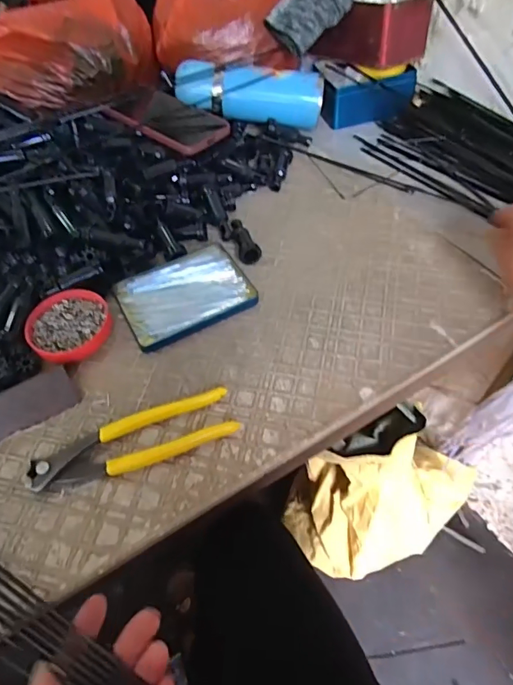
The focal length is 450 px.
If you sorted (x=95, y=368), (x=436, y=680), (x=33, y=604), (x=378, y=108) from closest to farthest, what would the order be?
(x=33, y=604), (x=95, y=368), (x=378, y=108), (x=436, y=680)

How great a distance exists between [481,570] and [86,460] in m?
0.988

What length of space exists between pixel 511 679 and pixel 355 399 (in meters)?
0.903

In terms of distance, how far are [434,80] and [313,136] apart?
0.650 ft

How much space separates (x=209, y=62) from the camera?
605mm

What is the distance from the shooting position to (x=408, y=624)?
37.40 inches

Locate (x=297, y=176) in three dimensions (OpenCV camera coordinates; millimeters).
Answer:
(54, -219, 592)

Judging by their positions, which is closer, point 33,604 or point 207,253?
point 33,604

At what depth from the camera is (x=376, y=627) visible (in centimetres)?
94.1

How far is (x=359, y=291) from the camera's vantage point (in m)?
0.462

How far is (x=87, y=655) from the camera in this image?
0.284 m

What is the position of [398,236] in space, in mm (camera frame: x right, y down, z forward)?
(162, -121, 510)

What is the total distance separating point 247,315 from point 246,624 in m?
0.349

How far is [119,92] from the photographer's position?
609 mm

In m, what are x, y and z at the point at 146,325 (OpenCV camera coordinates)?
(-0.109, -0.017, 0.448)

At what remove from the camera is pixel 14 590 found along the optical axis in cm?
31.3

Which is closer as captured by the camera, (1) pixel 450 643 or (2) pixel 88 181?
(2) pixel 88 181

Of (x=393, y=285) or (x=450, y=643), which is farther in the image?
(x=450, y=643)

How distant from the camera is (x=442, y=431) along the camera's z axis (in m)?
1.035

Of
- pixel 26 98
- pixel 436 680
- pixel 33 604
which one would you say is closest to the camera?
pixel 33 604

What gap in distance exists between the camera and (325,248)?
50.3 centimetres

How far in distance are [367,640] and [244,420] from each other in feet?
2.654

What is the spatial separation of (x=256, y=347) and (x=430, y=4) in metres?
0.538
